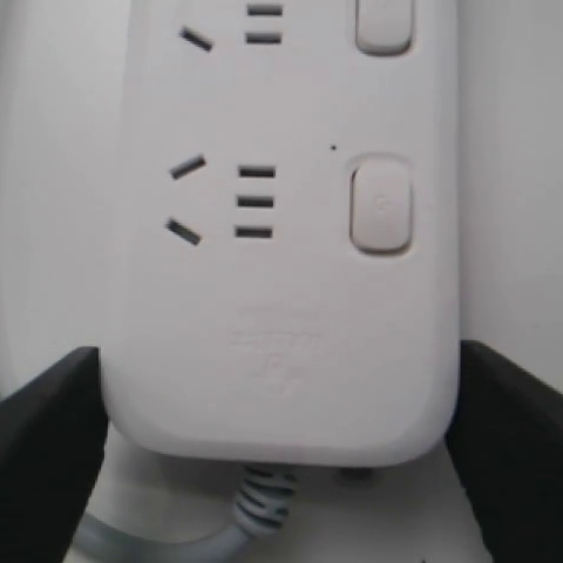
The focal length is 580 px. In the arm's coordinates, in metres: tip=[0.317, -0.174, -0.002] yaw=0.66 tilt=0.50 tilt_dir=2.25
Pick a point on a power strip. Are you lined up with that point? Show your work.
Power strip: pixel (279, 233)
Going straight down, the gripper lands at: (279, 409)
Offset right in the picture ≈ -0.001 m
Offset up in the picture ≈ 0.035 m
Picture right, in the arm's axes = (cos(yaw), sin(yaw)) = (cos(0.66), sin(0.66)) = (0.790, 0.613)
Picture up, in the arm's axes = (-sin(yaw), cos(yaw)) = (-0.613, 0.790)
Move = offset right × picture right + offset up × picture up = -0.001 × (0.790, 0.613) + 0.035 × (-0.613, 0.790) = (-0.022, 0.027) m
Target = tip + move = (0.317, -0.174) + (-0.022, 0.027) = (0.295, -0.147) m
Length of the move = √((-0.022)² + 0.027²) = 0.035 m
Lined up (within 0.02 m)? 0.035 ≥ 0.02, so no
